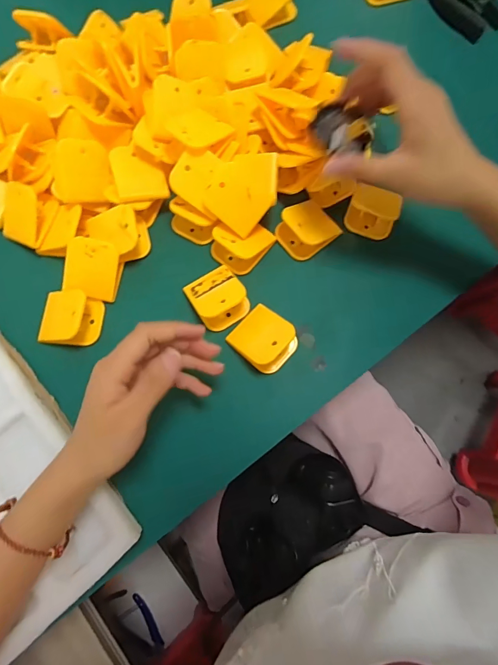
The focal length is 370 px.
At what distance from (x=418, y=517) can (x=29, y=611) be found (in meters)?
0.41

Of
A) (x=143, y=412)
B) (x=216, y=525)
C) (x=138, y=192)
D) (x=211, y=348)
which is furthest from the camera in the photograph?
(x=216, y=525)

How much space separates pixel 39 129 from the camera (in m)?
0.38

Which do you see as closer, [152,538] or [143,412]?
[143,412]

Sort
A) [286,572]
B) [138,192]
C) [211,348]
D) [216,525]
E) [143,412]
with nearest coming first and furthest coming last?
[143,412], [211,348], [138,192], [286,572], [216,525]

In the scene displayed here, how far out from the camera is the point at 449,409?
3.519 ft

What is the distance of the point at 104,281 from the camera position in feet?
1.15

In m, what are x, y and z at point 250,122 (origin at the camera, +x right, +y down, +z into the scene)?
(0.001, -0.213, 0.375)

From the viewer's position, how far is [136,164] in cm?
36.1

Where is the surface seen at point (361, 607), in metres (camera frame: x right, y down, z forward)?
(0.082, 0.198, 0.267)

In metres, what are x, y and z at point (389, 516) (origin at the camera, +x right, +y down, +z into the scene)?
(0.172, 0.225, 0.450)

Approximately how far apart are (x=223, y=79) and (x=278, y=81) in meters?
0.06

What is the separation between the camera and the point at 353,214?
1.222ft

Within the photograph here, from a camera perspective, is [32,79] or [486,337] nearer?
[32,79]

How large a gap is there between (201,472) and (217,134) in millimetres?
307

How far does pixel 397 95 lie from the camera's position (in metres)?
0.26

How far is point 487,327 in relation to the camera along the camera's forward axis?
3.486ft

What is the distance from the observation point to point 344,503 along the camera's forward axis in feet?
1.50

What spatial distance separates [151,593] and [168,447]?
47.9cm

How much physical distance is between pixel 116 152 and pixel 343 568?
42.2 cm

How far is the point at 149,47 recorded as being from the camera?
1.238 feet

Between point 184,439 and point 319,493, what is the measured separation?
20.2cm

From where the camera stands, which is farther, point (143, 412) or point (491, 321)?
point (491, 321)
